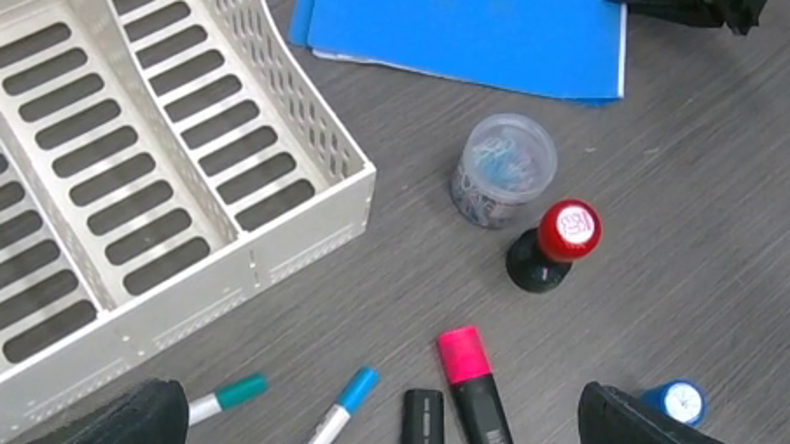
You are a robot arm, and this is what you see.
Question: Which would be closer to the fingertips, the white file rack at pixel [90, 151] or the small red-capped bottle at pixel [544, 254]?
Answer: The small red-capped bottle.

